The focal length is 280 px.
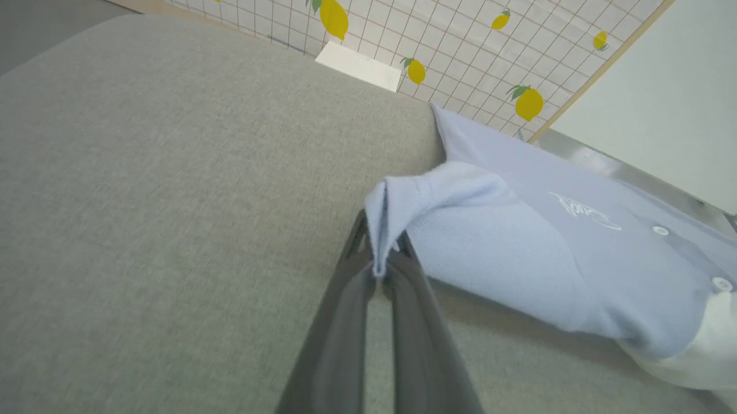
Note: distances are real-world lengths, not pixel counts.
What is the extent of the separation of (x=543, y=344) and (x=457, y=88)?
756 mm

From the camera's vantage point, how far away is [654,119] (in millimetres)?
940

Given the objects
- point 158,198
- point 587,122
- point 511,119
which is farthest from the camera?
point 587,122

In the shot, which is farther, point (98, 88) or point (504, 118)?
point (504, 118)

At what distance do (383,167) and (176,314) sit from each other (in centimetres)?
17.2

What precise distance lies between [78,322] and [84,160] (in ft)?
0.345

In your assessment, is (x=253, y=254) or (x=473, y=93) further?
(x=473, y=93)

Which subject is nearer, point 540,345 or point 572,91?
point 540,345

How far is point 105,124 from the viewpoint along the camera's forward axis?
192 millimetres

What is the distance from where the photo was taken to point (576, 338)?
19.9 cm

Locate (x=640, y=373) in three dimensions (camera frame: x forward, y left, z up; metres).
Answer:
(0.199, -0.205, -0.134)

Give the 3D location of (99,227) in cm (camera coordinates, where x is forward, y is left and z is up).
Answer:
(15.3, 15.2, -1.8)

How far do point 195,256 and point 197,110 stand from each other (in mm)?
126

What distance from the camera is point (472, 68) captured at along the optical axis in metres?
0.758

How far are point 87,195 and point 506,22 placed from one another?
81.9 cm

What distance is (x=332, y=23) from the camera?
0.735m

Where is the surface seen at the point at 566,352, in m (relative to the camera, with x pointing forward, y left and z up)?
(0.191, -0.139, -0.110)

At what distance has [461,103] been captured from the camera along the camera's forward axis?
84.3 centimetres

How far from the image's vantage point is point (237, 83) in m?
0.254

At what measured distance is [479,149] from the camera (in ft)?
0.908

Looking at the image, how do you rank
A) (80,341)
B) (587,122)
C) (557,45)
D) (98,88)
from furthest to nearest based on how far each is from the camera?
(587,122), (557,45), (98,88), (80,341)

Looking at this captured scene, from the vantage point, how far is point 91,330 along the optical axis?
127 mm

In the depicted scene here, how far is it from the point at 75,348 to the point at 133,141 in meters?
0.132
